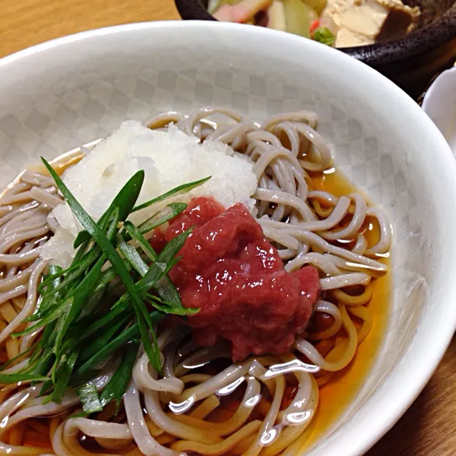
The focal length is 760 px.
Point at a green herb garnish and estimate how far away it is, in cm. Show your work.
Location: (101, 301)
Edge pixels: (51, 401), (182, 184)
Span in pixels = √((182 − 51)² + (401 − 184)²) = 253 px
True span ≈ 7.5 cm
Depth = focal length × true span / span in pixels = 760 × 7.5 / 253 = 22.5 cm
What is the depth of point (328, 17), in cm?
34.7
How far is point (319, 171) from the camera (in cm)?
29.0
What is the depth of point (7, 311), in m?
0.252
